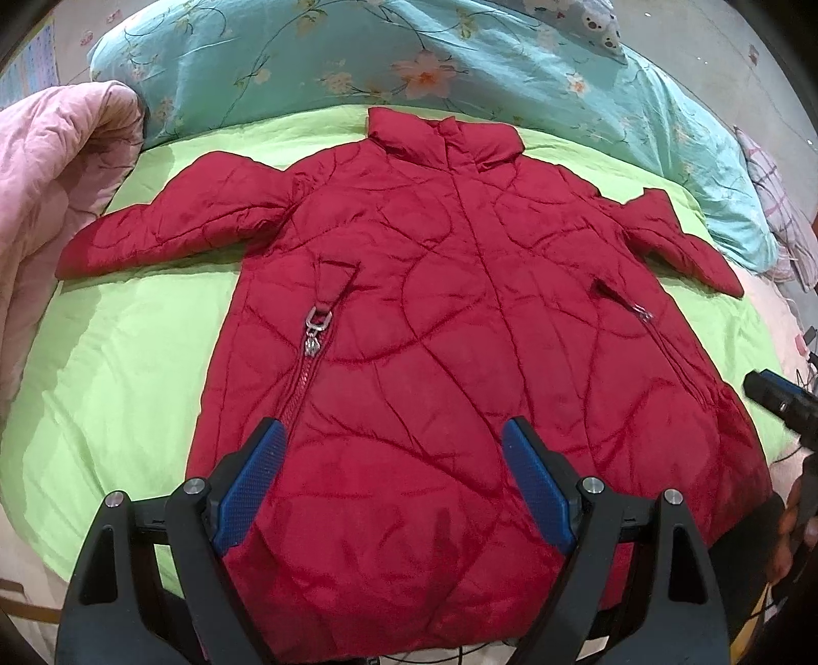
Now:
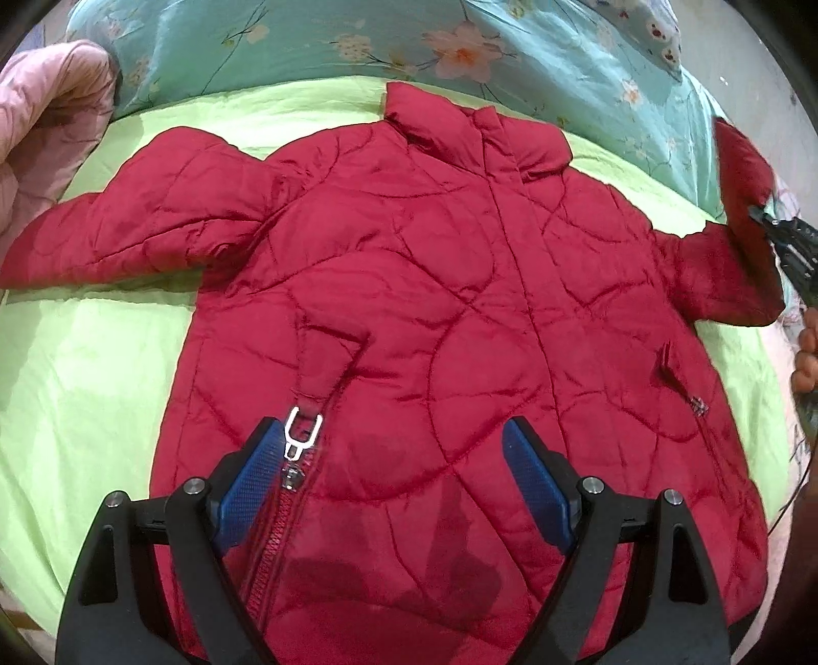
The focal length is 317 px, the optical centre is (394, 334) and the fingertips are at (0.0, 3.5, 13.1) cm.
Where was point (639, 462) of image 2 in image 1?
[580, 346]
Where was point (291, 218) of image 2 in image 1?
[306, 206]
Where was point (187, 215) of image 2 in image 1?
[236, 205]
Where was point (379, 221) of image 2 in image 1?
[367, 204]
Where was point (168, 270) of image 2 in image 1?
[221, 245]
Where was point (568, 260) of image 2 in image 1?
[514, 220]
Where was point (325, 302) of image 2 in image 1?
[332, 250]
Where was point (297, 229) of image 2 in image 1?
[310, 213]
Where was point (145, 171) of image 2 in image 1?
[197, 180]
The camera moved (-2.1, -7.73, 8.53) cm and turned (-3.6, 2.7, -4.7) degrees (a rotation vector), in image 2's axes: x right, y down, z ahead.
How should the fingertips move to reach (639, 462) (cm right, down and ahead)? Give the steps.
In image 1: (580, 346)
Lens distortion: too large to triangulate
Depth by eye ≈ 14.8 cm
Right of the camera ≈ 16.1 cm
Down from the camera ≈ 8.4 cm
From the fingertips = (right, down, depth) − fingertips = (16.1, 8.4, 14.8) − (0.0, 3.5, 13.1) = (16.1, 4.9, 1.7) cm
If I closed now, would that point be between the fingertips? no
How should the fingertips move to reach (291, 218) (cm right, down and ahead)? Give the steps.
In image 1: (306, 206)
Lens distortion: too large to triangulate
Depth by eye ≈ 19.7 cm
Right of the camera ≈ -7.0 cm
Down from the camera ≈ -7.9 cm
From the fingertips = (right, down, depth) − fingertips = (-7.0, -7.9, 19.7) − (0.0, 3.5, 13.1) = (-7.0, -11.4, 6.6) cm
If I closed now, would that point be between the fingertips? no
